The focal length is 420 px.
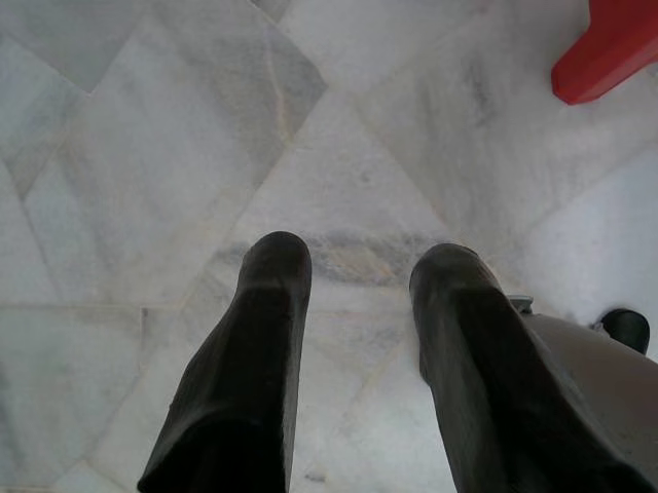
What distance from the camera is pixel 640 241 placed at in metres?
0.605

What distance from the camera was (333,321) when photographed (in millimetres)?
647

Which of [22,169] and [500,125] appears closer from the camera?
[500,125]

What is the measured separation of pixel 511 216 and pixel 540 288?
0.116 m

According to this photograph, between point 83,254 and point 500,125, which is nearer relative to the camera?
point 500,125

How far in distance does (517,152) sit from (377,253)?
0.257m

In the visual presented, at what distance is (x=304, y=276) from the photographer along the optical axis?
0.297ft

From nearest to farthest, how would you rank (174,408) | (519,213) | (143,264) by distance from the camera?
(174,408) → (519,213) → (143,264)

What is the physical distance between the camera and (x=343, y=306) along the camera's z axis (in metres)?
0.646

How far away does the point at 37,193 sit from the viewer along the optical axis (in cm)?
70.3

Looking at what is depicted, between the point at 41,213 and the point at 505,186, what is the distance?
2.476 ft

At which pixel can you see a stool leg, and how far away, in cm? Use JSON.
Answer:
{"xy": [610, 49], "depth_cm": 49.7}

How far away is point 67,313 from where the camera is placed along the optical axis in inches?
27.51

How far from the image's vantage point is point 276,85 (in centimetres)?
65.5

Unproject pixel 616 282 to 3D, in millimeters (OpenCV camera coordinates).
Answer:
(422, 57, 608)

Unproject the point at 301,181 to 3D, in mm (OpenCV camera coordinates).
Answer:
(-44, -98, 651)

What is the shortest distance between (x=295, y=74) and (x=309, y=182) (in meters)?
0.171

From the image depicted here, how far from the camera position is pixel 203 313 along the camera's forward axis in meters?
0.673
